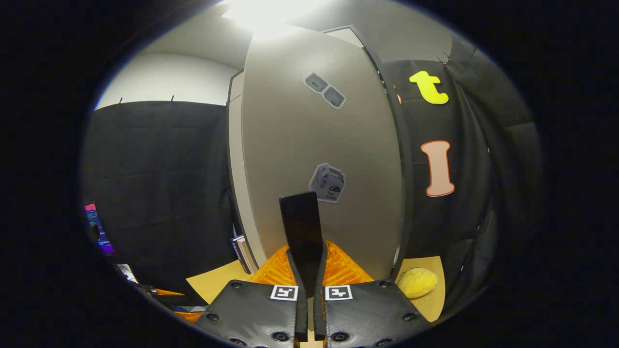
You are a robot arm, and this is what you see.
Give me the range from the camera to the spot at pixel [314, 193].
13.0 cm or so.
Depth reading at the spot at pixel [346, 240]?
The spot at pixel [346, 240] sits about 17.5 cm away.
please estimate depth for the spot at pixel [378, 207]
Roughly 20.2 cm from the viewpoint.
Tell me how far into the scene the spot at pixel [309, 149] sits, measured from the camera.
Somewhere near 15.2 cm.
Give me the range from the camera to the spot at pixel [284, 74].
That's 13.6 cm.
